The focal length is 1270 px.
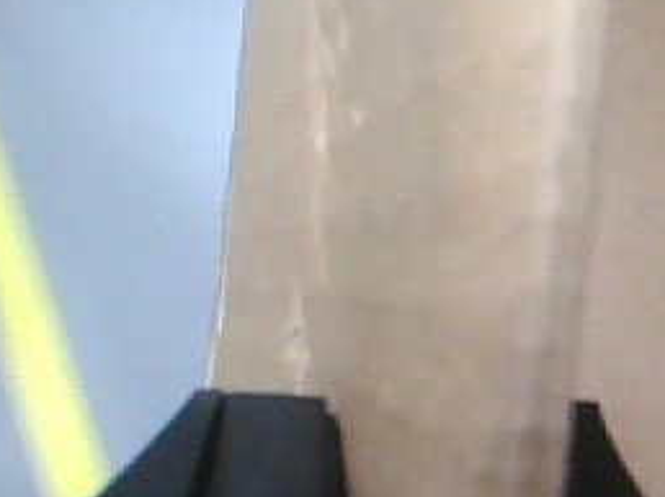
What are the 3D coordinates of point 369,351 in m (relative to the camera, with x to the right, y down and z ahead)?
(0.003, 0.009, 0.108)

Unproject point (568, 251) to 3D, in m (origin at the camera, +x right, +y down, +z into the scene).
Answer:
(0.015, 0.000, 0.083)

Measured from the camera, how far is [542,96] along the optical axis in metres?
0.086

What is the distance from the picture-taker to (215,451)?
0.338 ft

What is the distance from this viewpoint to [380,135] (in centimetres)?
11.5

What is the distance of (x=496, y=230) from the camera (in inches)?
3.48

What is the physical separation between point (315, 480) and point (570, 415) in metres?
0.020

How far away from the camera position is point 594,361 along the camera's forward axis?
0.329 m

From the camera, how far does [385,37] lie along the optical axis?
4.59 inches

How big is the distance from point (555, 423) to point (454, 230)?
0.018 meters

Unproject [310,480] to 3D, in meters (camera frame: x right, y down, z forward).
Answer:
(-0.002, 0.018, 0.099)

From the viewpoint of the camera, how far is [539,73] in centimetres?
8.6

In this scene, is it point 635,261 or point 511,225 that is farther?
point 635,261

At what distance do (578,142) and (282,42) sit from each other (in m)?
0.092

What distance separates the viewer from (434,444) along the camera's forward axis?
3.58 inches

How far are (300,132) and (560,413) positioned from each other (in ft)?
0.246

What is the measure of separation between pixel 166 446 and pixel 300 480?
0.011 metres

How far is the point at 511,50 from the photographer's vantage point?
0.294 ft

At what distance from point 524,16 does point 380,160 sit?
0.029m
